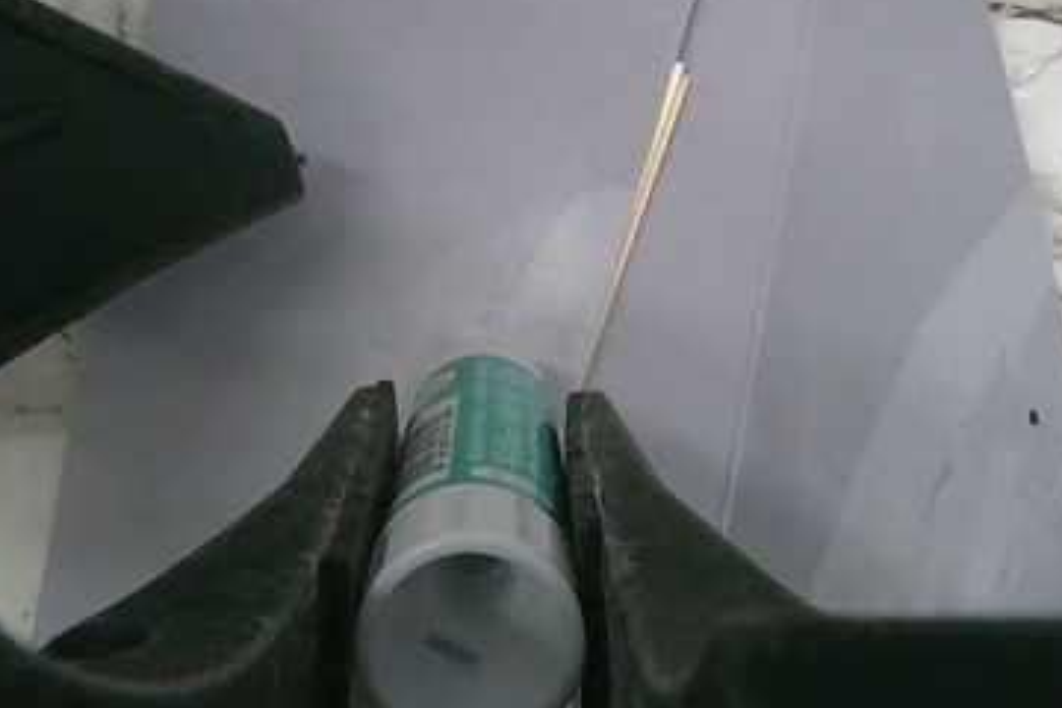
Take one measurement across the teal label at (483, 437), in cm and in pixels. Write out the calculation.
Physical size ≈ 1.7 cm
Edge pixels: (407, 432), (555, 442)
Size in pixels = √((555 − 407)² + (442 − 432)²) = 148 px
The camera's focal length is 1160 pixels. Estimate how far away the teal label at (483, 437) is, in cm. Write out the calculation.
Distance from the camera = focal length × physical size / size in pixels = 1160 × 1.7 / 148 = 13.3 cm
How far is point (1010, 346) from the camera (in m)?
0.183
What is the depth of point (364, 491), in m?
0.111
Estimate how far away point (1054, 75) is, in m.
0.184
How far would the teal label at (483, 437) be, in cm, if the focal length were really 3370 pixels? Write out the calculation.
Distance from the camera = focal length × physical size / size in pixels = 3370 × 1.7 / 148 = 38.7 cm
